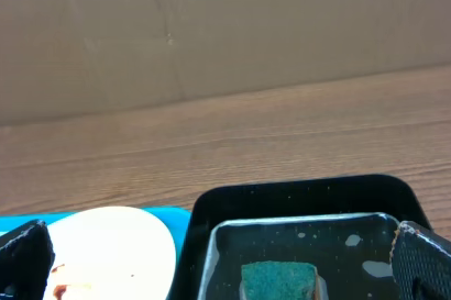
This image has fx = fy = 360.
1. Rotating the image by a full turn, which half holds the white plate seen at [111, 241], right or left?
Left.
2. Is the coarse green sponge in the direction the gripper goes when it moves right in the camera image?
Yes.
